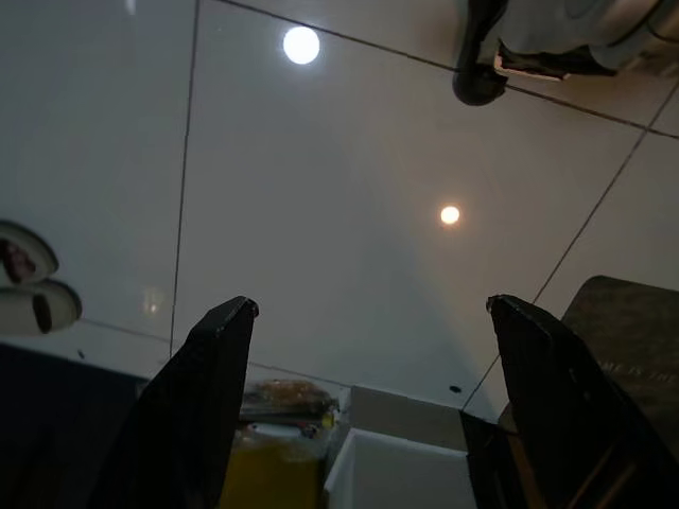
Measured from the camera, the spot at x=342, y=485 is 78.4 centimeters away.
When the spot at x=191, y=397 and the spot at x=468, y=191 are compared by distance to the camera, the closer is the spot at x=191, y=397.
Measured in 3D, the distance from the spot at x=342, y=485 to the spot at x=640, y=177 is 70.5 centimeters.
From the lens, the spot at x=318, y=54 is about 55.4 centimeters away.
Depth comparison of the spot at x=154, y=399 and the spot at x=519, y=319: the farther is the spot at x=519, y=319.
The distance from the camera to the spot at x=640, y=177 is 60.3 centimeters.
